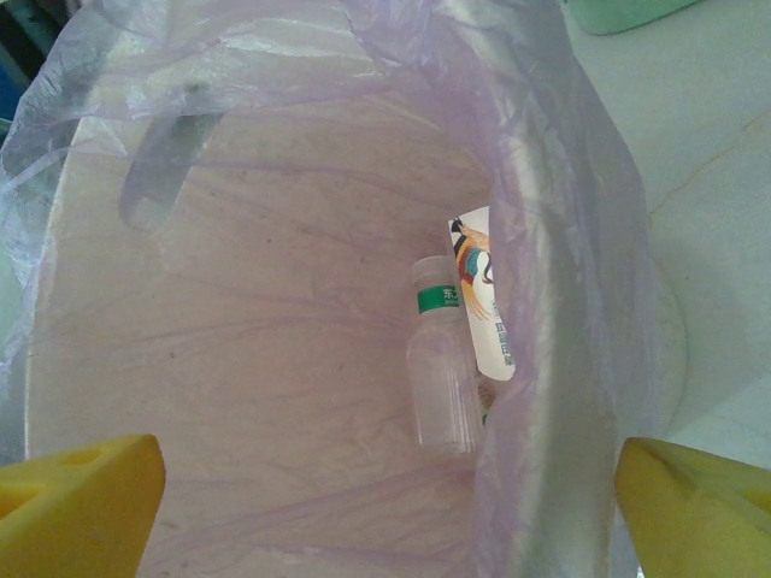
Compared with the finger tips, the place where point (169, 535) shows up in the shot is lower.
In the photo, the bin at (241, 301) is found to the left of the gripper.
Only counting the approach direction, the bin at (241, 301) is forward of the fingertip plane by 201 millimeters.
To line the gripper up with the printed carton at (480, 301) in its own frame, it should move 63 millimeters to the right and 82 millimeters down.
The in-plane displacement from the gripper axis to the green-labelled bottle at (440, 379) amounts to 41 millimeters to the right and 159 millimeters down.
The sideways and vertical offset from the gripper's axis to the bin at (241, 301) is 95 millimeters to the left and 73 millimeters down.
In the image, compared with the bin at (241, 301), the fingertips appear lower.
